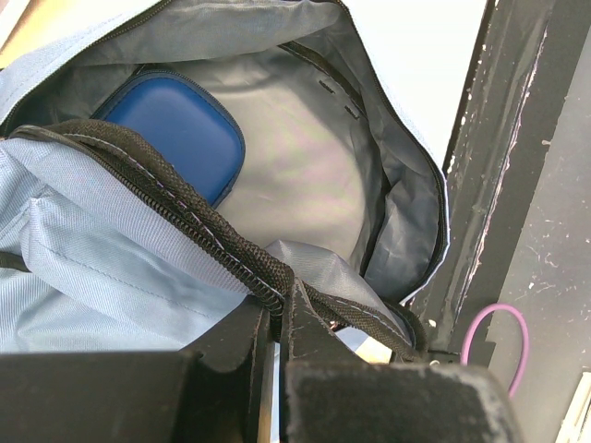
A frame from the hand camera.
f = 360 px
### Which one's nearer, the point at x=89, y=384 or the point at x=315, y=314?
The point at x=89, y=384.

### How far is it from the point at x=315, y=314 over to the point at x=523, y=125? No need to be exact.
15 in.

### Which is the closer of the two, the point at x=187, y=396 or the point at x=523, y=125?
The point at x=187, y=396.

